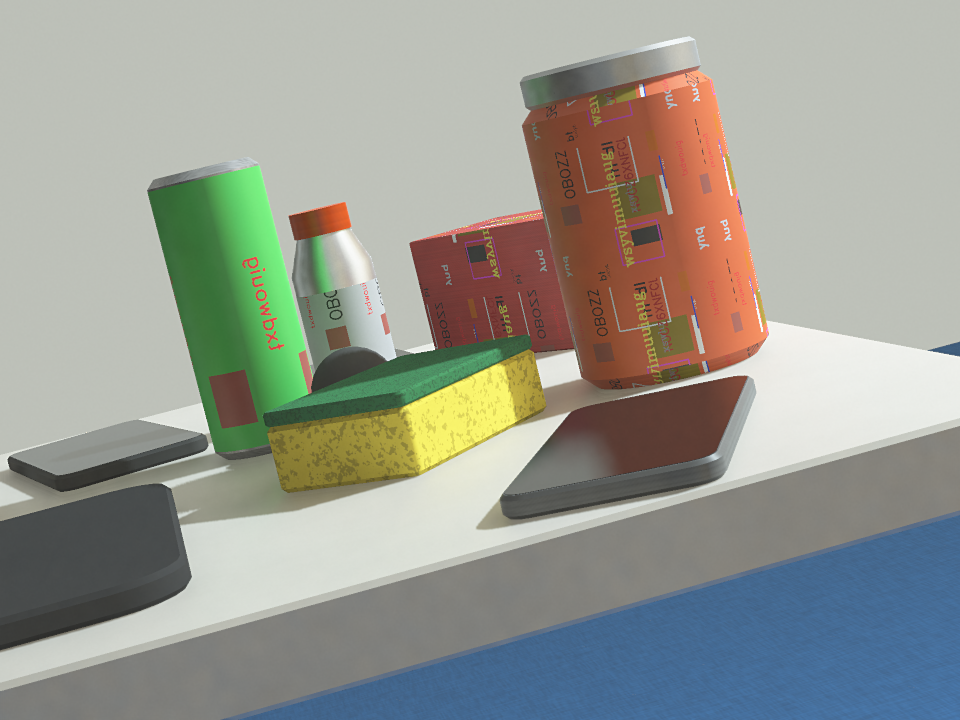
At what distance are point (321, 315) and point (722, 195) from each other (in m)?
0.246

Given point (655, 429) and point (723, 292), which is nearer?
point (655, 429)

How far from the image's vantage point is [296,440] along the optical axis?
774 mm

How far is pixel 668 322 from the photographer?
0.822 metres

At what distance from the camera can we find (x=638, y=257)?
2.688ft

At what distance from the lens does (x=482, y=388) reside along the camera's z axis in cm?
79.3

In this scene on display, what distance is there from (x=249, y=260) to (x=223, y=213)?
0.080ft

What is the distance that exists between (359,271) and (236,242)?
0.365 feet

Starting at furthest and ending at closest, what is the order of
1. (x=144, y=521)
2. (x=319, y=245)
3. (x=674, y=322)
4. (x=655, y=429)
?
(x=319, y=245) > (x=674, y=322) > (x=144, y=521) > (x=655, y=429)

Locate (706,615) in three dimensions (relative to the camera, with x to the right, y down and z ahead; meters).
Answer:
(0.407, 0.460, 3.548)

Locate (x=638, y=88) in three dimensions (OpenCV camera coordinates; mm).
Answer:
(65, -112, 815)

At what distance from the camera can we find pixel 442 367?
2.584ft

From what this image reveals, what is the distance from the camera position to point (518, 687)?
338.5 centimetres

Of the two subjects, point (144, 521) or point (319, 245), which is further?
point (319, 245)

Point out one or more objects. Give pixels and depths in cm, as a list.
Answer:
- bottle (336,285): 98.7 cm
- sponge (404,415): 74.6 cm

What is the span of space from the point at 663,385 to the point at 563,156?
0.105 meters

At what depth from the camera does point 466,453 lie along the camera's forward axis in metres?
0.776

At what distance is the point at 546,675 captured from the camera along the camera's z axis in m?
3.416
